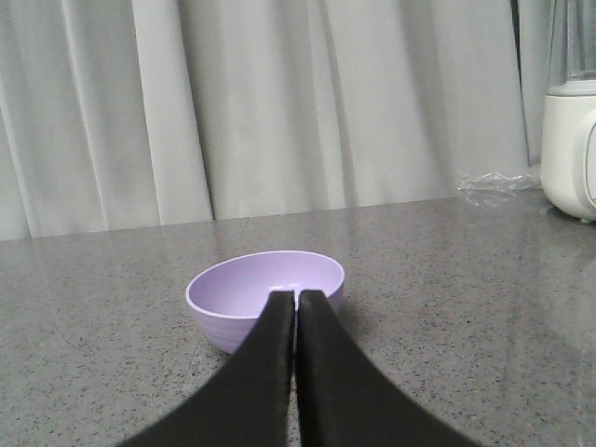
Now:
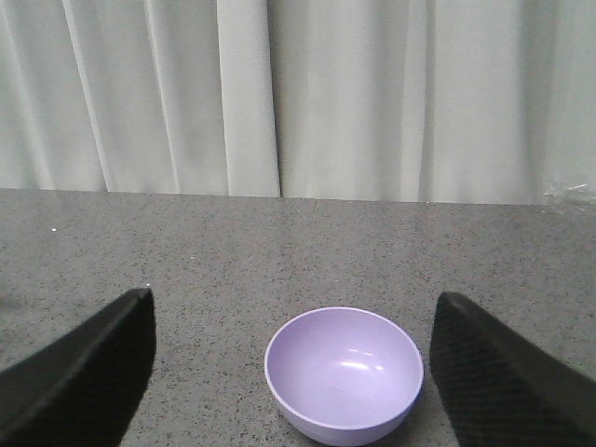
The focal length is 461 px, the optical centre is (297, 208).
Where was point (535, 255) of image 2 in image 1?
[453, 225]
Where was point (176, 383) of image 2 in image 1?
[95, 352]
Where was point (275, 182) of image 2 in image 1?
[206, 207]
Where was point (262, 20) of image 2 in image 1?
[178, 49]
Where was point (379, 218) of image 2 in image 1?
[309, 222]
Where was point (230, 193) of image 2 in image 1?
[162, 222]
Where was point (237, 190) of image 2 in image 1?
[169, 219]
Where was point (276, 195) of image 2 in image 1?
[208, 218]
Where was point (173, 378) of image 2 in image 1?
[92, 349]
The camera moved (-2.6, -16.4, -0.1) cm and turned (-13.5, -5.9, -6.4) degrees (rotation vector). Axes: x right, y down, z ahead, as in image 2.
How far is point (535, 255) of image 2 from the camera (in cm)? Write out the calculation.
Same point in image 1: (453, 225)
Lens distortion: small
Without the rotation = (453, 225) rotated by (13.5, 5.9, 6.4) degrees = (514, 135)
Shift in y = 135 - 255 = -120 px
Pixels from centre = 135 - 208 = -73 px
Depth = (focal length * move down - pixels from centre * move ahead) / shift = (461 * (-16.4) - (-73) * (-0.1)) / (-120) = (-7560.4 - 7.3) / (-120) = -7567.7 / (-120) = 63.1 cm
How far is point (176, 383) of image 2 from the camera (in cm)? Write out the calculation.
Same point in image 1: (95, 352)
Lens distortion: small
Without the rotation = (95, 352) rotated by (13.5, 5.9, 6.4) degrees = (148, 217)
Shift in y = 217 - 383 = -166 px
Pixels from centre = 217 - 208 = 9 px
Depth = (focal length * move down - pixels from centre * move ahead) / shift = (461 * (-16.4) - 9 * (-0.1)) / (-166) = (-7560.4 - (-0.9)) / (-166) = -7559.5 / (-166) = 45.5 cm
